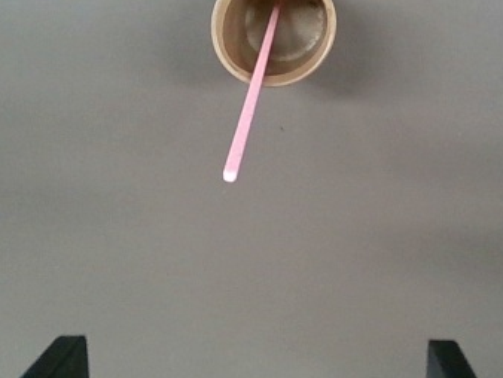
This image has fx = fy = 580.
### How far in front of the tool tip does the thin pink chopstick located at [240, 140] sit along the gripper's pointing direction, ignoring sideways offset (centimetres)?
18.2

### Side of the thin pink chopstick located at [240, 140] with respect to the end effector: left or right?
left

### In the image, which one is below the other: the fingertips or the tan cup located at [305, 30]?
the fingertips

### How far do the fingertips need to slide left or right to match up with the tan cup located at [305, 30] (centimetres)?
right 1.8

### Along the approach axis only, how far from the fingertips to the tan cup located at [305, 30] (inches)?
13.7

